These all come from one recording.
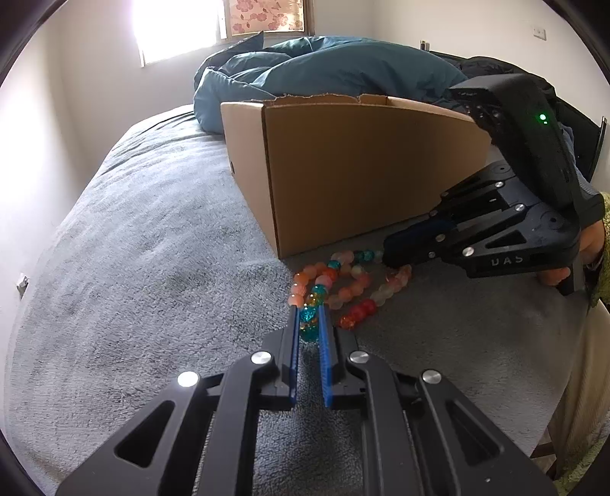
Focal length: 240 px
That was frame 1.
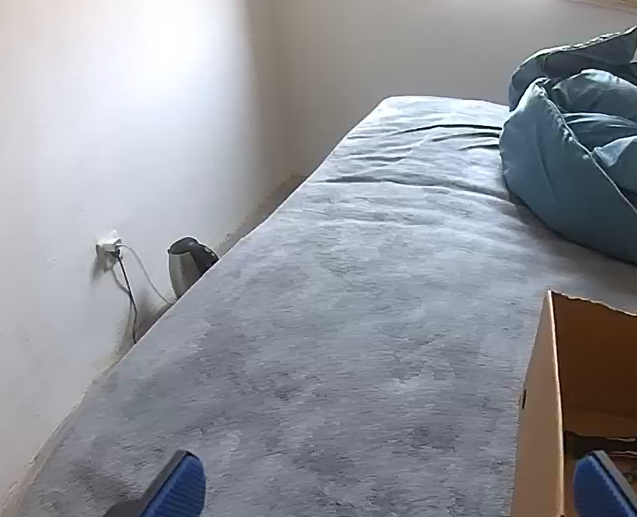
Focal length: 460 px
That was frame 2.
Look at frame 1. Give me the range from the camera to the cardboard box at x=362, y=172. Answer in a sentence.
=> That's 15.7 cm.
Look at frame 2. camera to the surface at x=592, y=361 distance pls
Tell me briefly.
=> Maybe 32.2 cm.
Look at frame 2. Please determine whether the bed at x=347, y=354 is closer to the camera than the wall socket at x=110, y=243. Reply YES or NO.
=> YES
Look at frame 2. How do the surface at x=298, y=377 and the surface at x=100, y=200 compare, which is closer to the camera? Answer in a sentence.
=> The surface at x=298, y=377 is the nearer one.
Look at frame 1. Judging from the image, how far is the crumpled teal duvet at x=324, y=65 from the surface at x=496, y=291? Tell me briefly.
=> Looks like 58.3 cm.
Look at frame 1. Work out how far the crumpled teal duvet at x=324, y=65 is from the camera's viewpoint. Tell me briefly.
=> About 43.0 cm.
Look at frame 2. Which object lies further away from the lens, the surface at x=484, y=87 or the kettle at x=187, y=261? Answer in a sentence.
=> That's the surface at x=484, y=87.
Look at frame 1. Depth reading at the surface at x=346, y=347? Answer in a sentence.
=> It's 8.4 cm away.
